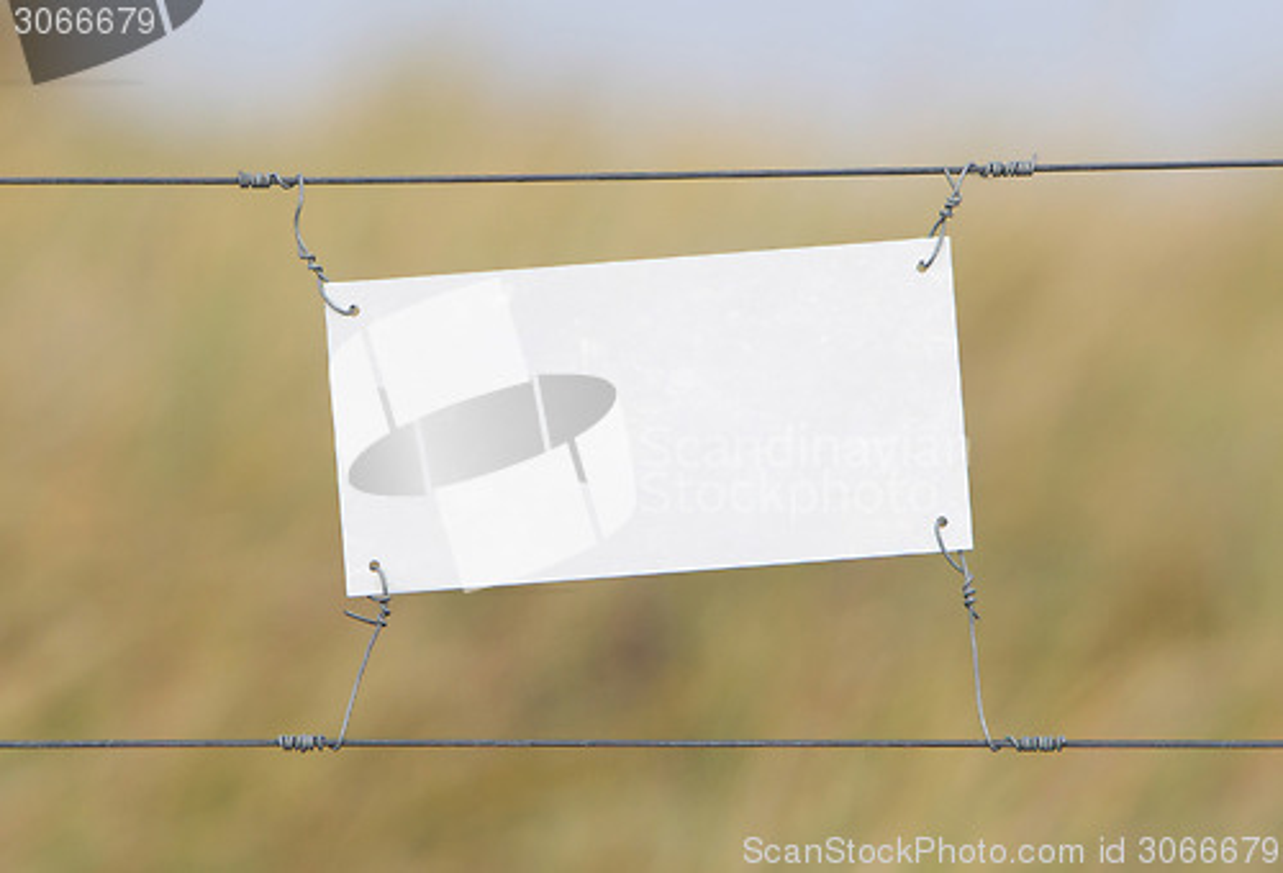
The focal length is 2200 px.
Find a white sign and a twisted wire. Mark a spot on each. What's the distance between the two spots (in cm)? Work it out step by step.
White sign: at (650, 419), depth ~ 71.0 cm
Twisted wire: at (976, 658), depth ~ 71.9 cm
Offset across the image ~ 13.2 cm
Depth offset = 71.9 - 71.0 = 0.9 cm
Straight-line distance = sqrt(offset across the image**2 + depth offset**2) = sqrt(13.2**2 + 0.9**2) = 13.2 cm
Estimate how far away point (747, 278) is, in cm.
71.3
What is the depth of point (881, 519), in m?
0.705
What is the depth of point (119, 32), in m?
0.821
